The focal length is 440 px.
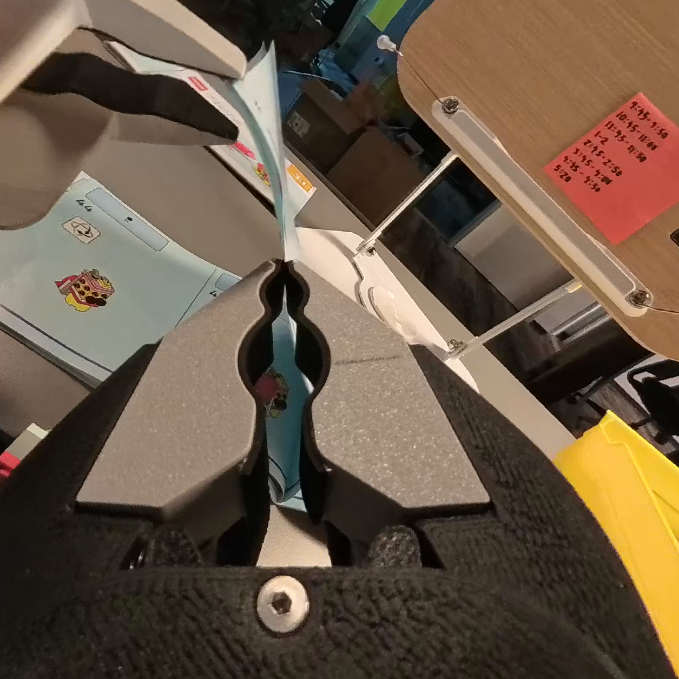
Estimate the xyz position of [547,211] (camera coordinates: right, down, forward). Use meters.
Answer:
(0.144, -0.096, 0.327)

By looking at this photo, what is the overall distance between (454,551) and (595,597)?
0.017m

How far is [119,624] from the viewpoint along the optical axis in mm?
49

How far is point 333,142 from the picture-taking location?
9.222 ft

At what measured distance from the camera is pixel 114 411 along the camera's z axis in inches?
3.02

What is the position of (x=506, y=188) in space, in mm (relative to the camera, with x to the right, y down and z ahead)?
(120, -117, 335)

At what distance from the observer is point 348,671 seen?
1.92 inches

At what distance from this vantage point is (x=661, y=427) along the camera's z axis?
2.938 metres

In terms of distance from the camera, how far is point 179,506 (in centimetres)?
6.5

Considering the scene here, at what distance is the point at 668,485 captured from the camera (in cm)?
37.5

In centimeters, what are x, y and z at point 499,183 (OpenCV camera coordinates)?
(11.6, -12.2, 33.7)

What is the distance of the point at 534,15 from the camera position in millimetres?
324

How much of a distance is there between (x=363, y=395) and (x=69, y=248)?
0.658 ft

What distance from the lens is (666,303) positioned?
1.122 ft
